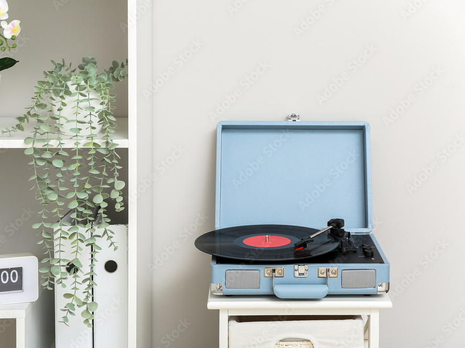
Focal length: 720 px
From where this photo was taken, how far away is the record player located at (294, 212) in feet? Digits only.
5.4
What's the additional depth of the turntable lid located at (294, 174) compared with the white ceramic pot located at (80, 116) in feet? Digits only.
0.8
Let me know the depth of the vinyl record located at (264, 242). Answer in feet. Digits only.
4.9
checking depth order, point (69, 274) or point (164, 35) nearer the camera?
point (69, 274)
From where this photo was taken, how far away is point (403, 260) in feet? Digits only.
5.6
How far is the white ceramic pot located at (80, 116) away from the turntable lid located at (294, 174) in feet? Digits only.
1.7
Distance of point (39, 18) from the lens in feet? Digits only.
5.4
